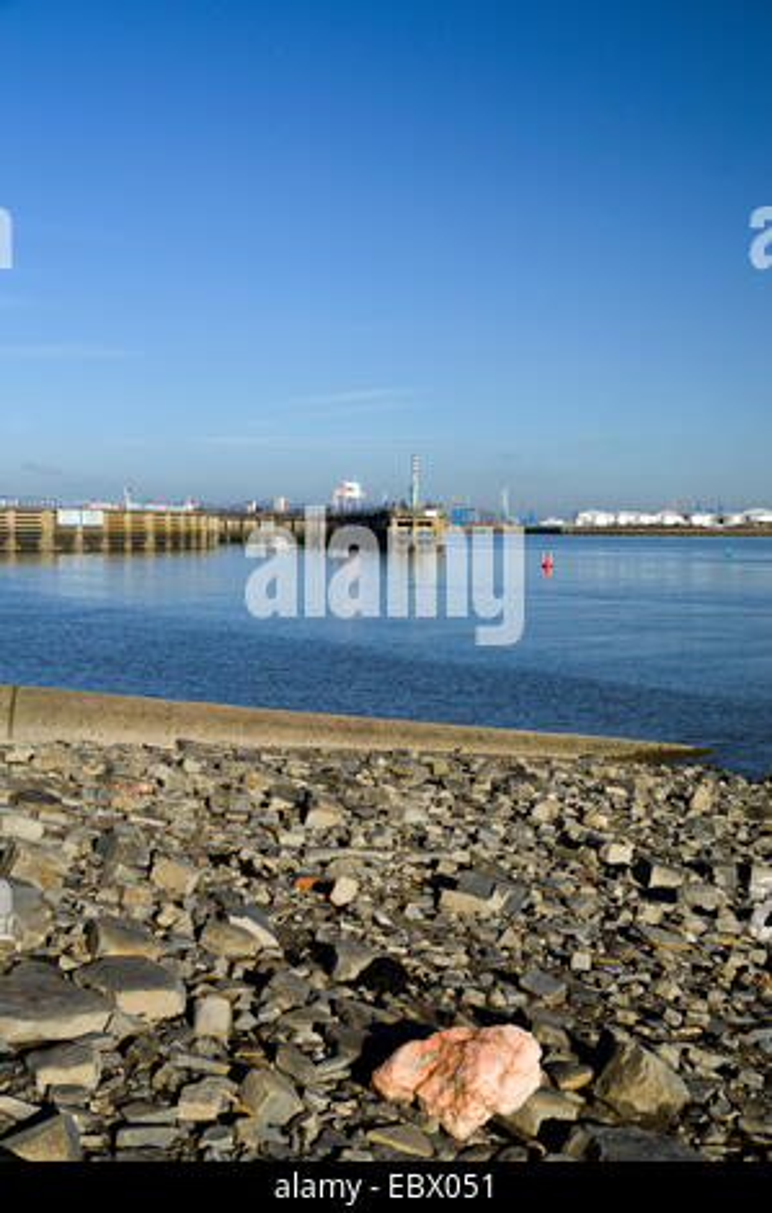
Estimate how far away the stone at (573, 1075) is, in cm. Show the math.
Endpoints: (547, 1073), (593, 1073)
True span ~ 20.8 cm
Span in the image = 593 - 547 = 46 px
Focal length ~ 1020 px
Distance from the camera = focal length * true span / span in the image = 1020 * 20.8 / 46 = 461.2 cm
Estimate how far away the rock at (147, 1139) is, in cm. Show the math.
Endpoints: (115, 1137), (179, 1137)
True span ~ 23.2 cm
Span in the image = 179 - 115 = 64 px
Distance from the camera = focal length * true span / span in the image = 1020 * 23.2 / 64 = 369.8 cm
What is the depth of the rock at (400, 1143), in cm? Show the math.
Endpoints: (366, 1139), (431, 1141)
True span ~ 24.7 cm
Span in the image = sqrt((431 - 366)**2 + (1141 - 1139)**2) = 65 px
Distance from the camera = focal length * true span / span in the image = 1020 * 24.7 / 65 = 387.6 cm
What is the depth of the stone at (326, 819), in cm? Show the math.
Endpoints: (304, 821), (344, 821)
True span ~ 32.3 cm
Span in the image = 344 - 304 = 40 px
Distance from the camera = focal length * true span / span in the image = 1020 * 32.3 / 40 = 823.6 cm
